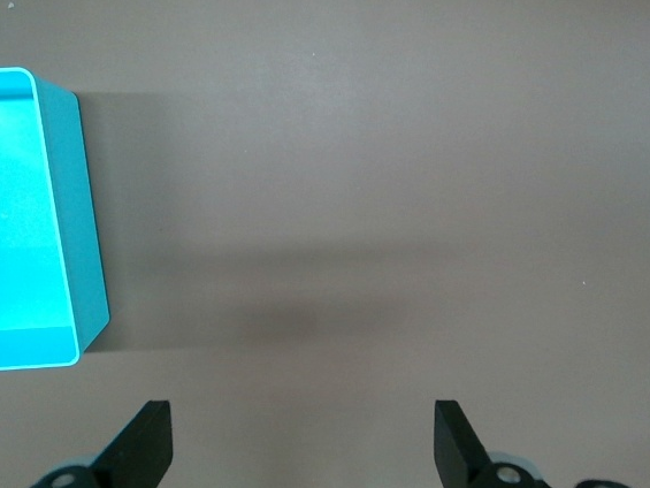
- Are the camera and the spot at <312, 455> separated by more than 34 cm?
- Yes.
- Are the camera and the spot at <31, 81> separated by more than 30 cm?
- Yes.
- Are the camera and the spot at <2, 460> separated by more than 100 cm?
- No.
- Are the camera and the spot at <12, 299> separated by more than 100 cm?
- No.
- Are the camera and the spot at <275, 420> separated by more than 40 cm?
- Yes.
- Are the camera and the spot at <491, 220> separated by more than 30 cm?
- Yes.
- Tell me the distance from the viewpoint to the spot at <488, 326>. [centimeters]
- 63.1 cm.
